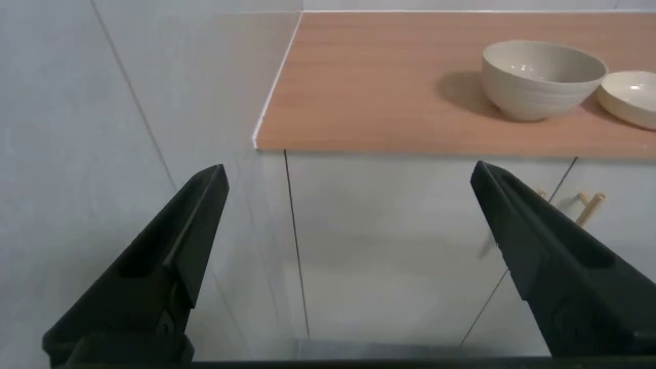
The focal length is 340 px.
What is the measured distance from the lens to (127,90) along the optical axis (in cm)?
18.5

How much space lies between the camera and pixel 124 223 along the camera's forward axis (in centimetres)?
19.0

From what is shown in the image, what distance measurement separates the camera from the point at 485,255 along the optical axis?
0.560m

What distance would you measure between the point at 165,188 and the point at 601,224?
596 mm

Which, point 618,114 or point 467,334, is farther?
point 467,334

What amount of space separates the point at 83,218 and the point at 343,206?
35.5cm

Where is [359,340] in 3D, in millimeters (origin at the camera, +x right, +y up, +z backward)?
(83, -394, -856)

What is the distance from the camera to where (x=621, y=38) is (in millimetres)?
694

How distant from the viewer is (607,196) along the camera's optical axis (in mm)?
457

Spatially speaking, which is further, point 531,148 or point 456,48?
point 456,48

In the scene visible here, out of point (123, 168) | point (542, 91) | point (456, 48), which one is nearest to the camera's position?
point (123, 168)

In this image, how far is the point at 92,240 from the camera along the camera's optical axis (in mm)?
167

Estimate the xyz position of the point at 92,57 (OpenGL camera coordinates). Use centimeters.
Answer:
(-11.4, 6.3, -16.1)

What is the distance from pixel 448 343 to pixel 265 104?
75.1cm

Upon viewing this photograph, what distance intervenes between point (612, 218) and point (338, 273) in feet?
1.425

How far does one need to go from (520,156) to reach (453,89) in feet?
0.494

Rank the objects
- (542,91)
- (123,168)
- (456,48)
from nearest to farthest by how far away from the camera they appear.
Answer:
(123,168) < (542,91) < (456,48)

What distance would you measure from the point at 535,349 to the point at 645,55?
2.321 feet

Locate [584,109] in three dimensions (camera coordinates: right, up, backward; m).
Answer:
(0.355, 0.108, -0.454)

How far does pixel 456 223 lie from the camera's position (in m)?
0.503

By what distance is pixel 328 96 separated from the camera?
476 millimetres

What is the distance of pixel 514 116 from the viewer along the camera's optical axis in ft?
1.416

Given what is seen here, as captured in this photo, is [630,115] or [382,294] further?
[382,294]
